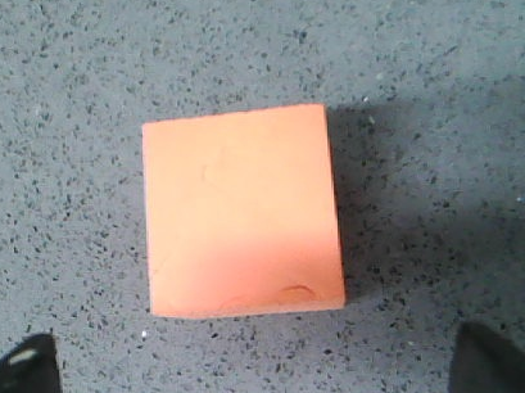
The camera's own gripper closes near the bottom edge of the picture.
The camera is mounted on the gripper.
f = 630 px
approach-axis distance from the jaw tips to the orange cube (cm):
8
